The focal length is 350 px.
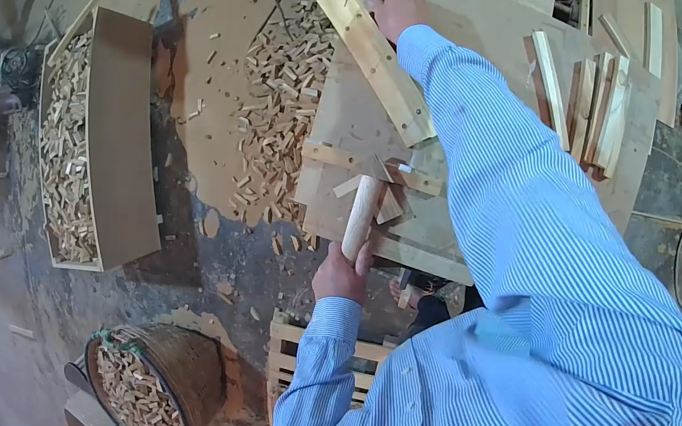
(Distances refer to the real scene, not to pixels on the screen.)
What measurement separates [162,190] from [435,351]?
5.771 ft

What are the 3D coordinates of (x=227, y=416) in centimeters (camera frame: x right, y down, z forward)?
(-76.9, 131.7, 189.2)

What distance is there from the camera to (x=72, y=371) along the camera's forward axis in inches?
70.18

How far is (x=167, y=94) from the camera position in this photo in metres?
1.65

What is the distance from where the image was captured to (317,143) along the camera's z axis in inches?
23.53

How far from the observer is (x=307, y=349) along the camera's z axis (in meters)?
0.52

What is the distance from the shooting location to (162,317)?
183.7cm

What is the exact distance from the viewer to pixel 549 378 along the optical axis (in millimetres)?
183

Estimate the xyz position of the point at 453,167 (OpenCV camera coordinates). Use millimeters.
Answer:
(119, -51, 354)

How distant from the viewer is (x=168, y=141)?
168.8 centimetres

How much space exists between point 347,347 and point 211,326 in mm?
1520

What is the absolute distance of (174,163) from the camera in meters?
1.70

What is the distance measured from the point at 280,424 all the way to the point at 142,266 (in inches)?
74.30

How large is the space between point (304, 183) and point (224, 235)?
1172 mm

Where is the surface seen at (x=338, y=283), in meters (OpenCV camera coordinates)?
(-0.004, 0.115, 0.559)

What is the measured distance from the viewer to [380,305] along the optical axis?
1.52 metres
